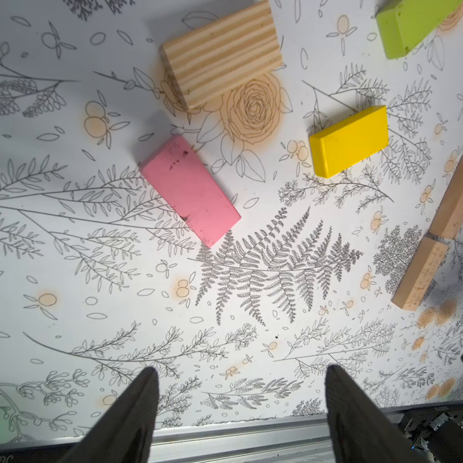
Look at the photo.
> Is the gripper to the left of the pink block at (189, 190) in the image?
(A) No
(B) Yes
A
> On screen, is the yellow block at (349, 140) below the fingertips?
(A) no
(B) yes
A
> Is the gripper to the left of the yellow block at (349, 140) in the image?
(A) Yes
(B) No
A
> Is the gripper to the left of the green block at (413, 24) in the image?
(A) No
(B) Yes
B
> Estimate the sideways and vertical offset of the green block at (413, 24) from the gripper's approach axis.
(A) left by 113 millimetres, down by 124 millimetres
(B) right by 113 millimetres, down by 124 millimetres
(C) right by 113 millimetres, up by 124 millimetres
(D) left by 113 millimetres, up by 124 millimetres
C
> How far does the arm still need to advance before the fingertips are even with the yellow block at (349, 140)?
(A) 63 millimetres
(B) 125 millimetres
B
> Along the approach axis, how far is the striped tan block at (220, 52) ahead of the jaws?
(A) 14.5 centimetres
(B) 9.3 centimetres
B
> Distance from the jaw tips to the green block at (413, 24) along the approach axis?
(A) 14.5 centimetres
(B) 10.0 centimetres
A
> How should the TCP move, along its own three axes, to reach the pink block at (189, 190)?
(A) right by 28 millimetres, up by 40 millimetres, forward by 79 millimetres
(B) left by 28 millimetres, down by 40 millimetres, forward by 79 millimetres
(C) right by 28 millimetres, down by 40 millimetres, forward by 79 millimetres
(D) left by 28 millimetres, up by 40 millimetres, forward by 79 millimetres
D
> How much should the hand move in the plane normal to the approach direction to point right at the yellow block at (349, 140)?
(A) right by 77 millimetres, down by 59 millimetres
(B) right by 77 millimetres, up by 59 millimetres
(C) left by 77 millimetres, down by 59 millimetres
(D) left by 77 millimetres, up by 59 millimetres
B
